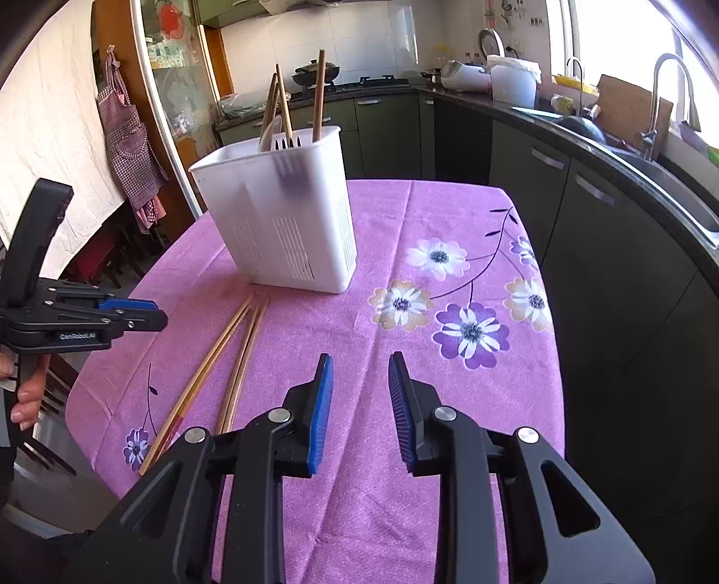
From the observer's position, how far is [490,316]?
0.243 meters

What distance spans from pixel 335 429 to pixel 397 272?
0.178m

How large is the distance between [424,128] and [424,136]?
0.189 ft

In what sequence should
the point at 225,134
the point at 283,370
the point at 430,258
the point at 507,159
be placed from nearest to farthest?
1. the point at 283,370
2. the point at 430,258
3. the point at 507,159
4. the point at 225,134

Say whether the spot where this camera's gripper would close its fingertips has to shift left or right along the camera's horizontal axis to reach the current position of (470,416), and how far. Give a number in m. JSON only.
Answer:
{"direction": "right", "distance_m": 0.085}

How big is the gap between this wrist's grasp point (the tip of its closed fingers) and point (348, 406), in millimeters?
91

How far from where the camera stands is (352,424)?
19.4 centimetres

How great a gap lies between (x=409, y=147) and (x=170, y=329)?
1791 millimetres

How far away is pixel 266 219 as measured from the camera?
233mm

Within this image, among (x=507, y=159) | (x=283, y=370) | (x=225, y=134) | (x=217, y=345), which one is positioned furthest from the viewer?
(x=225, y=134)

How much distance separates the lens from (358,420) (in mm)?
196

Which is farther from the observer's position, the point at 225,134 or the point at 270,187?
the point at 225,134

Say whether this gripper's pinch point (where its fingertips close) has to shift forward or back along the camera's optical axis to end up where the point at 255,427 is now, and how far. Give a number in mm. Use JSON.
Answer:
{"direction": "back", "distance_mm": 59}

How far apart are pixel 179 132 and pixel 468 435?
1.602 m

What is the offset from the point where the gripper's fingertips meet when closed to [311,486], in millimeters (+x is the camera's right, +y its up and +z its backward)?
(-34, -100, -34)

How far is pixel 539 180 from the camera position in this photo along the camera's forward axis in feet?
1.982

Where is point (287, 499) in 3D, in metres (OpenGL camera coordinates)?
(-0.050, -0.147, -0.156)

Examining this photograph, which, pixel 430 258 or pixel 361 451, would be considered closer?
pixel 361 451

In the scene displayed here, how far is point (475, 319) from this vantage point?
0.244 meters

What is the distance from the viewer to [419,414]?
0.263 feet

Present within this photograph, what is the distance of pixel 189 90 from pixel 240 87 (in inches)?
27.34

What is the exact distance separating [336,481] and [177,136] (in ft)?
5.059

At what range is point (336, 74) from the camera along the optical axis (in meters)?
1.400

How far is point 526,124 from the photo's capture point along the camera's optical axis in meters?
0.563

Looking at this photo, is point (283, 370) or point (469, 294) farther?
point (469, 294)

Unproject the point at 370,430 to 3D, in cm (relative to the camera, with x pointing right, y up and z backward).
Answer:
(1.0, -9.9, -18.9)

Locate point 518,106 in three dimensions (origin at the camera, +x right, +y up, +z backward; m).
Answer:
(0.654, 0.770, -0.777)
